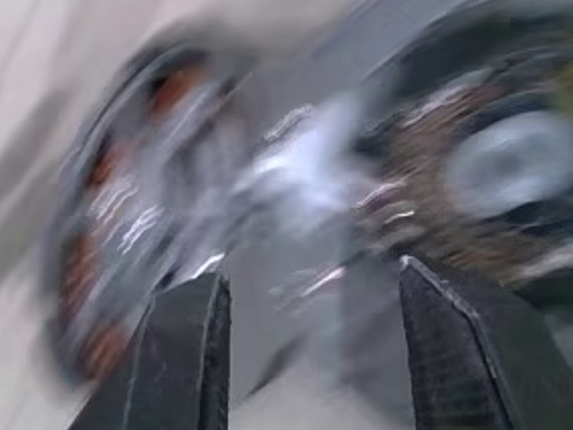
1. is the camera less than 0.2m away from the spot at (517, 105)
Yes.
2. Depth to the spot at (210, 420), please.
Along the camera's viewing axis, the spot at (210, 420) is 7.0cm out.
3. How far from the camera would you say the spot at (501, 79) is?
The range from the camera to the spot at (501, 79) is 11.2cm.
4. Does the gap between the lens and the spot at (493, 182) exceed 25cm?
No.
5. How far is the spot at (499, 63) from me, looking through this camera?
From the lens, the spot at (499, 63) is about 11.2cm away.
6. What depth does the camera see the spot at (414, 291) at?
The spot at (414, 291) lies at roughly 9.3cm from the camera.
